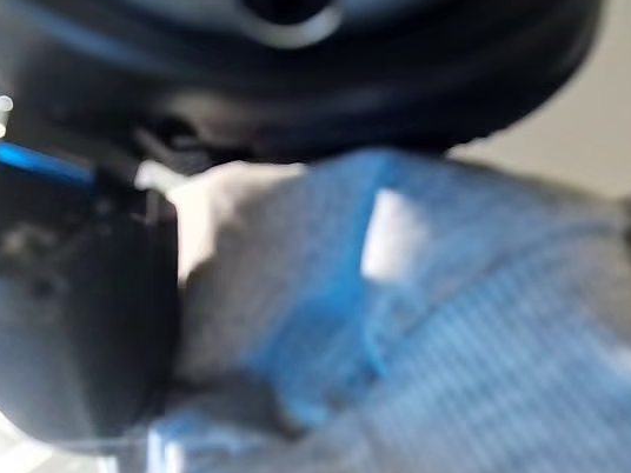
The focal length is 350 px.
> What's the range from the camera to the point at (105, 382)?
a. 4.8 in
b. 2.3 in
b.
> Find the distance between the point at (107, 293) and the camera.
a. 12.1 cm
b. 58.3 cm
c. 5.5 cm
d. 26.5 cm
c.
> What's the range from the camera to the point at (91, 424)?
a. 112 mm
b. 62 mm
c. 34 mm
b.
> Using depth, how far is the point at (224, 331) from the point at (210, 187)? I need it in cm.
3.2 cm.
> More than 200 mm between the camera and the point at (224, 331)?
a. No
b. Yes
a.
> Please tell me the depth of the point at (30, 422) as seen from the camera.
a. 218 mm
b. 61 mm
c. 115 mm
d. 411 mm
b.
